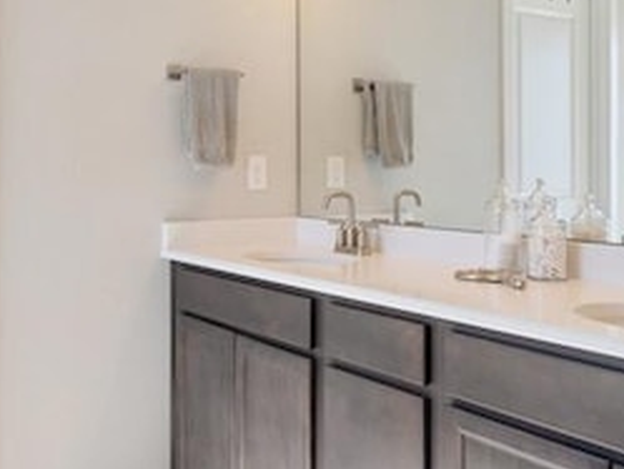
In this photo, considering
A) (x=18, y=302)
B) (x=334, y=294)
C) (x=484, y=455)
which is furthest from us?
(x=18, y=302)

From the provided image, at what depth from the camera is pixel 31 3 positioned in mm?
2247

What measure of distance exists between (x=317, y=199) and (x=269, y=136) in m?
0.29

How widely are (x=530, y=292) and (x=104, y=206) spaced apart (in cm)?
133

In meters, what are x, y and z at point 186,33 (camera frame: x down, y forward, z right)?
(-0.70, 2.60, -0.44)

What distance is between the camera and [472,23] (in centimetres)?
239

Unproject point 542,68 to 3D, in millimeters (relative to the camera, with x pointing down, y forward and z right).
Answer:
(-470, 2245, 630)

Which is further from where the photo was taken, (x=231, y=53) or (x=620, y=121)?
(x=231, y=53)

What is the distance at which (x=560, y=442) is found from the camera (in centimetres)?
149

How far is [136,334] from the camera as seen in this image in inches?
102

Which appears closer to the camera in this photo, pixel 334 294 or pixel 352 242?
pixel 334 294

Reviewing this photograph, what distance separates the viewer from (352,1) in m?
2.71

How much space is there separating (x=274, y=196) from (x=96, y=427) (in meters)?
1.03

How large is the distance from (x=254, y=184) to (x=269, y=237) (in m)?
0.20

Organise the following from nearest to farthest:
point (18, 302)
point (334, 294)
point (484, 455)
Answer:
point (484, 455) < point (334, 294) < point (18, 302)

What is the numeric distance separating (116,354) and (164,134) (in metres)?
0.76

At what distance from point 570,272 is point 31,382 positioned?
1.59 m

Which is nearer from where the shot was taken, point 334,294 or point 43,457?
point 334,294

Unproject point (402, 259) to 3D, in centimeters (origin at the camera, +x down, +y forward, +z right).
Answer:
(7, 253, 27)

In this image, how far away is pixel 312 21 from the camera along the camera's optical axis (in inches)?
112

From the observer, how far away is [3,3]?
2.19 m

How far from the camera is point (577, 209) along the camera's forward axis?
7.00 feet

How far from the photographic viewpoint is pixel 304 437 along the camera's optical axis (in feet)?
6.79
